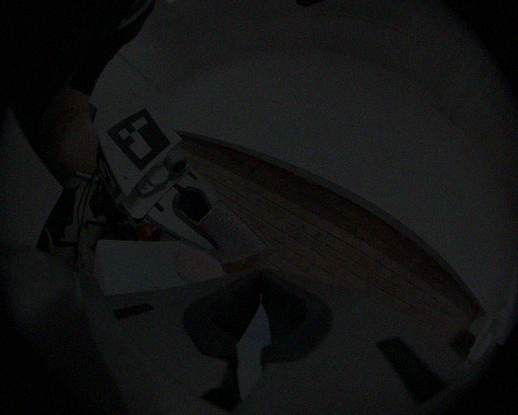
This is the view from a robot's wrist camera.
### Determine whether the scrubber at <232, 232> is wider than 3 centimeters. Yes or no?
yes

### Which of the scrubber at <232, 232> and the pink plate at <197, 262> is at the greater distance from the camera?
the pink plate

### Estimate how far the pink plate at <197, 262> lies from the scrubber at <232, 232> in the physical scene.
55.6 centimeters

